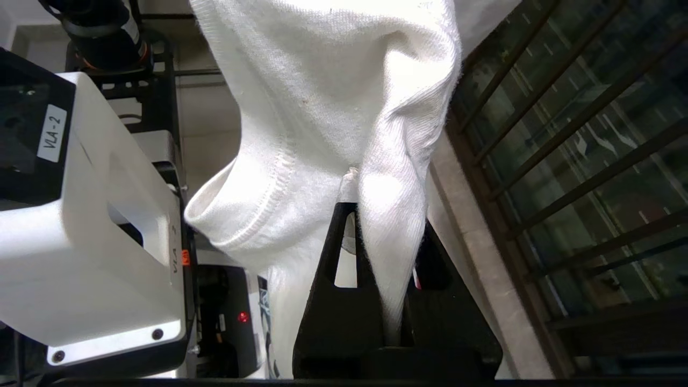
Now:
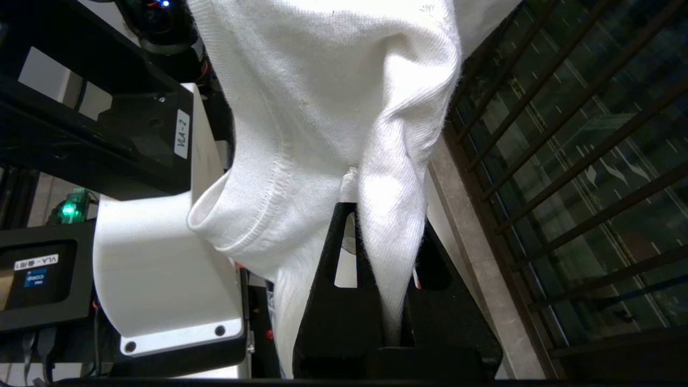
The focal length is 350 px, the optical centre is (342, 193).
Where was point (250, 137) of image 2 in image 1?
moved
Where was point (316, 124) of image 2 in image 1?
moved
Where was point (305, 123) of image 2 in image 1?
moved
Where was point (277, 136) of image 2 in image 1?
moved
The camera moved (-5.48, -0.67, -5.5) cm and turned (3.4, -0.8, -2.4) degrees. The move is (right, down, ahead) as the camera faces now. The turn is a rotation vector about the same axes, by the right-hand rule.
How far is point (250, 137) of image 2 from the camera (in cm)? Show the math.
In image 1: it moved, so can't triangulate
Estimated depth: about 14.1 cm
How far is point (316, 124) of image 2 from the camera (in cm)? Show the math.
In image 1: it moved, so can't triangulate
Estimated depth: about 12.2 cm
